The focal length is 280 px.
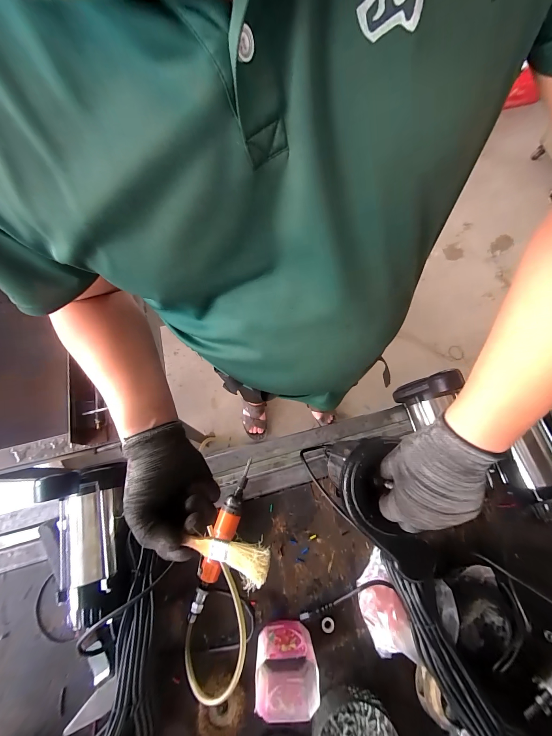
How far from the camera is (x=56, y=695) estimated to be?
0.468 m

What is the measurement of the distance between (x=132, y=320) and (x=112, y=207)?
25.4 centimetres

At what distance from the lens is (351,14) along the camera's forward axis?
131 millimetres

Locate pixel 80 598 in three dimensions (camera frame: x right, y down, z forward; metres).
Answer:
(-0.305, 0.361, 0.444)

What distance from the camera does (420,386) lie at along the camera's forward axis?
53.3cm

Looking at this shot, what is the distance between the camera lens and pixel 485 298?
1567 mm

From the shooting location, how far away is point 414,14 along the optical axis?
0.427 ft

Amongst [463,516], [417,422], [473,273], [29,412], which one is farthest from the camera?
[473,273]

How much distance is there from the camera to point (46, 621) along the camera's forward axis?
19.81 inches

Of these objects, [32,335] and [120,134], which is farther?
[32,335]

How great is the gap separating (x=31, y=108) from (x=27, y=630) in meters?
0.756

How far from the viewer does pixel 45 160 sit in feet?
0.541

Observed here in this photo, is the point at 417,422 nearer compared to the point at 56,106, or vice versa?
the point at 56,106

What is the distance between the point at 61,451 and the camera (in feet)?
1.934

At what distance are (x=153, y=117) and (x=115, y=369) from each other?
0.280 m

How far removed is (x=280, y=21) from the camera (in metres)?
0.128

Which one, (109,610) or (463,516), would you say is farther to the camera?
(109,610)

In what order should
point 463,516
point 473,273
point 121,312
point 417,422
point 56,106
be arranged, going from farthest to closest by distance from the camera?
point 473,273 > point 417,422 > point 121,312 > point 463,516 > point 56,106

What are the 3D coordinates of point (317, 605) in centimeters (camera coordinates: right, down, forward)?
(7.5, 43.2, 51.6)

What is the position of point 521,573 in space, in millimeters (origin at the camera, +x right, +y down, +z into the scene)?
(458, 385, 531)

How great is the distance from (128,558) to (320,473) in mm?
365

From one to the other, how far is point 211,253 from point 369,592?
0.586m

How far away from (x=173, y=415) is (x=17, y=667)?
0.545 meters
